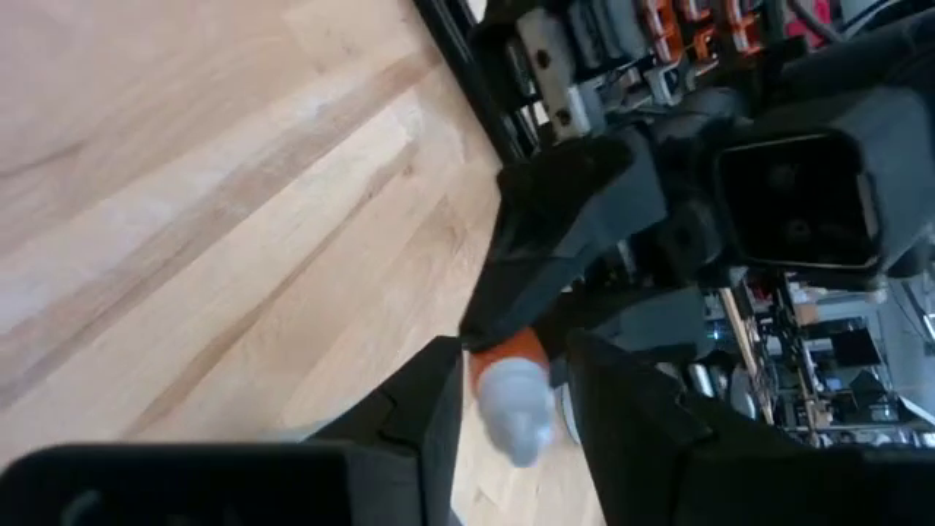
From the wrist camera view, how far is the white cap from the fingertips, in metres? Roughly is fine.
Answer:
0.01
